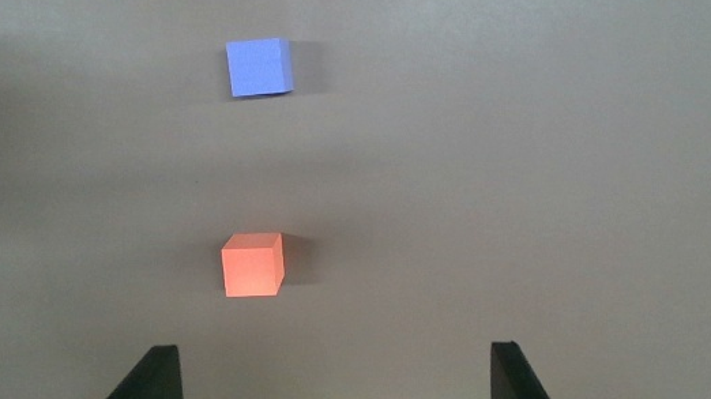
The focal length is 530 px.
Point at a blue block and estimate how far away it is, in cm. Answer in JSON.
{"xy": [260, 63], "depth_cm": 59.2}
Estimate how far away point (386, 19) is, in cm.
63.0
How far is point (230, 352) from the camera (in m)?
0.72
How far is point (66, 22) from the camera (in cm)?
64.2
